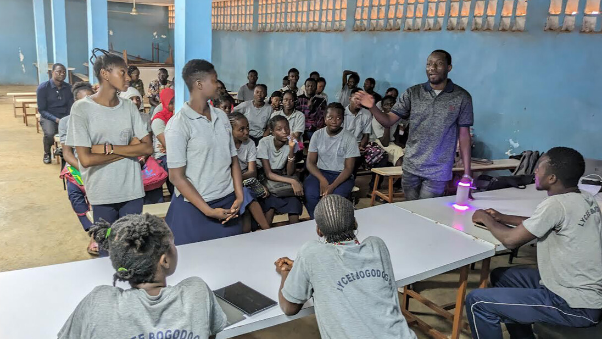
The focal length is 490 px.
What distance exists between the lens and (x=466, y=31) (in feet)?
22.3

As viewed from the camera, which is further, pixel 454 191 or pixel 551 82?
pixel 551 82

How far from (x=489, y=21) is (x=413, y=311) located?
4525 millimetres

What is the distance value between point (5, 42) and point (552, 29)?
16481 mm

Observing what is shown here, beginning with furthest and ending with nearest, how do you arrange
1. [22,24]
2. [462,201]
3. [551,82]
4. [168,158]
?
1. [22,24]
2. [551,82]
3. [462,201]
4. [168,158]

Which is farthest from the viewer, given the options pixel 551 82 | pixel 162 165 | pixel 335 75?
pixel 335 75

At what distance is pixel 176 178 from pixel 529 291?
195 cm

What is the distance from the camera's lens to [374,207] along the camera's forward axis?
3.33m

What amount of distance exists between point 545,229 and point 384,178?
4.39m

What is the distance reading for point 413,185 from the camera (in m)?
3.73

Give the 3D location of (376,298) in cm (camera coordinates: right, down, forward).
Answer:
(27, 47, 178)

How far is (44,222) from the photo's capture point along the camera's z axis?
491 centimetres

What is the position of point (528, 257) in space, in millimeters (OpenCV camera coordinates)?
(2109, 822, 4580)

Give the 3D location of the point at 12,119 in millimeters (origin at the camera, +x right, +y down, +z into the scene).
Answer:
(-6341, -1100, 10611)

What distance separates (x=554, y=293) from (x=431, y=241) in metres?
0.64

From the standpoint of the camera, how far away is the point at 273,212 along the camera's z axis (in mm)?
4280

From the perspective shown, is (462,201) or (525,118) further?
(525,118)

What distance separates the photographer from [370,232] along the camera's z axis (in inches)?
110

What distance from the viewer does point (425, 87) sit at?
358 centimetres

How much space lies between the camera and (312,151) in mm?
4469

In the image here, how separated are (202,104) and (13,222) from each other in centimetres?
336

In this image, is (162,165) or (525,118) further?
(525,118)

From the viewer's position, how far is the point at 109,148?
112 inches
